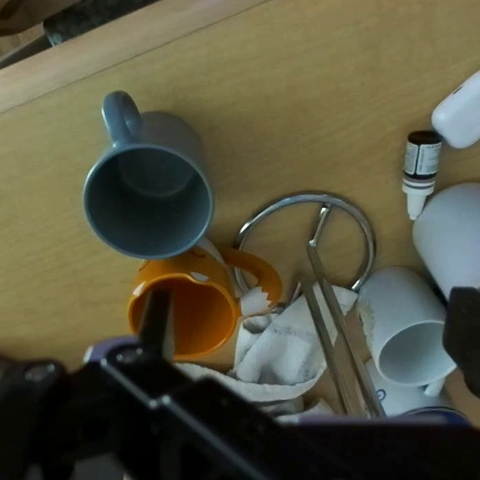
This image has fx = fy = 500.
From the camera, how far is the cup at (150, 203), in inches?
17 inches
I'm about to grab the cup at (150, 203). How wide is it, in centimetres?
9 centimetres
